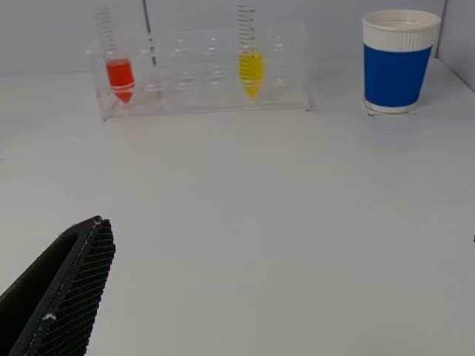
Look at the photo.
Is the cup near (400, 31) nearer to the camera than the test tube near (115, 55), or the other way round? cup
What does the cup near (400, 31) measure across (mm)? 63
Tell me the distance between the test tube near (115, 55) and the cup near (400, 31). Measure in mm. 308
